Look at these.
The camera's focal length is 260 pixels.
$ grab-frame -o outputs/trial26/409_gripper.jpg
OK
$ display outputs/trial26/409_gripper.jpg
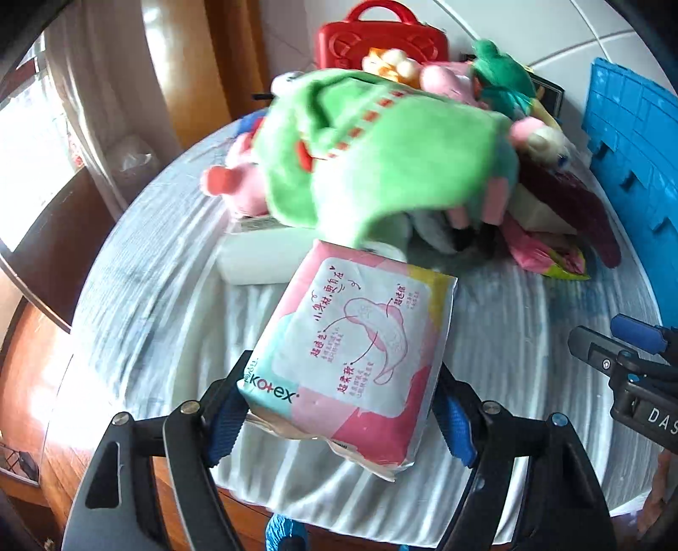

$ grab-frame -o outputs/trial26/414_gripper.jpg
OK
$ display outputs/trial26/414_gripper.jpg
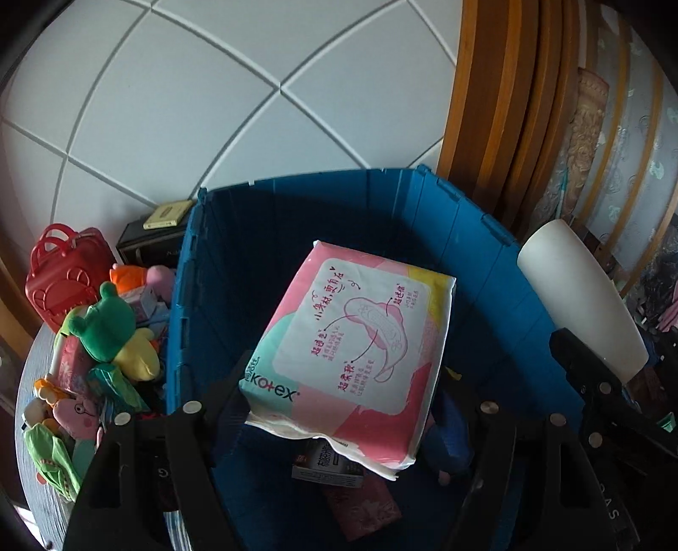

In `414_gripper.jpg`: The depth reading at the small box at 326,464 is 24.9 cm.
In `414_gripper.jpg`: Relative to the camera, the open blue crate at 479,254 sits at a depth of 33.6 cm.
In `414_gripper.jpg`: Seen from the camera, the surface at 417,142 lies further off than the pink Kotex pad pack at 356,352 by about 50.2 cm.
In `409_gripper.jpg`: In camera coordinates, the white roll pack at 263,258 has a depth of 21.2 cm.
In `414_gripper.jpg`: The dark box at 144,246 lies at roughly 45.6 cm from the camera.
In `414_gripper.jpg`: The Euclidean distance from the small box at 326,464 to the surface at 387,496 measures 11.8 cm.
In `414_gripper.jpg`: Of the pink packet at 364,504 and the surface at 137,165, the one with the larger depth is the surface at 137,165.
